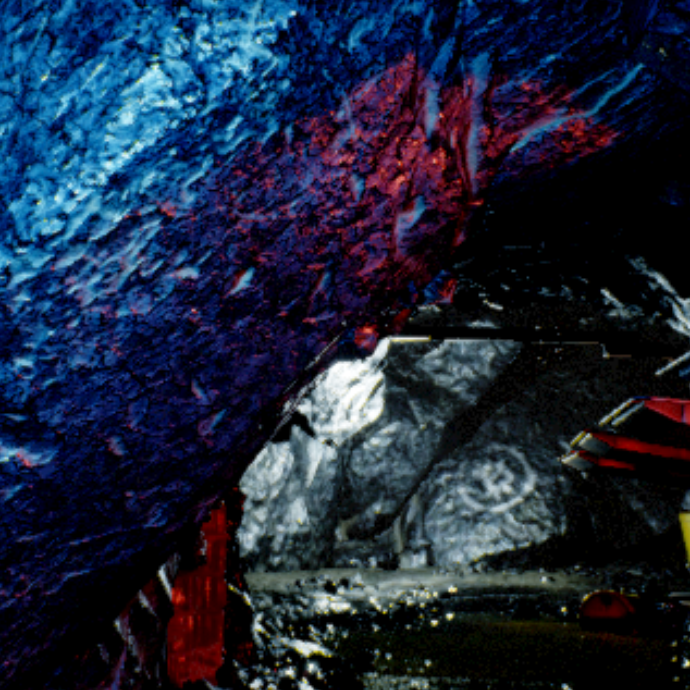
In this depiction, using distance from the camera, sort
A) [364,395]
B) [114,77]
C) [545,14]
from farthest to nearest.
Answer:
[364,395]
[545,14]
[114,77]

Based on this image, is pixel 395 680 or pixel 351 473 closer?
pixel 395 680

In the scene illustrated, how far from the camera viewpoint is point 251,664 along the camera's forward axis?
22.5 feet

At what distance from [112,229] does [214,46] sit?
2.02 ft

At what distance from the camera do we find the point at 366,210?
2.63 metres

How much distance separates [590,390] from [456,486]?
4.14 meters

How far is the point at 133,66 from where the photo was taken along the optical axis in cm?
187

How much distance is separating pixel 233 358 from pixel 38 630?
1516 millimetres

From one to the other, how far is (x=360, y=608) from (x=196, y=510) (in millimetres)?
9613

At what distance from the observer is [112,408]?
8.30 ft

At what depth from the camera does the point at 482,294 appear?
20.6ft

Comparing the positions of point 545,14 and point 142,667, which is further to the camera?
point 142,667

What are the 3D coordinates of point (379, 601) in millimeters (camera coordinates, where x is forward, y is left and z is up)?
(12672, -562, -4389)

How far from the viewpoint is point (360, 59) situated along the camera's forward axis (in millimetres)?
2153

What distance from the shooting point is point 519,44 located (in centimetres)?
255

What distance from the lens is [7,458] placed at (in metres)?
2.42

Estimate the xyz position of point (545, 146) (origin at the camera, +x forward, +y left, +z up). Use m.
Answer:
(3.00, -0.87, 0.87)

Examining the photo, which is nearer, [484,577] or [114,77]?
[114,77]

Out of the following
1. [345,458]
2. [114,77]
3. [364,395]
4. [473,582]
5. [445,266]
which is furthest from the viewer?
[345,458]

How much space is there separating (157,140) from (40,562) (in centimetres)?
185

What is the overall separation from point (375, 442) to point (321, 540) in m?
2.64

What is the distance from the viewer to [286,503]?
15615mm

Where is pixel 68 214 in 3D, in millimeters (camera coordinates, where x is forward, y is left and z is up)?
(1906, 785, 373)
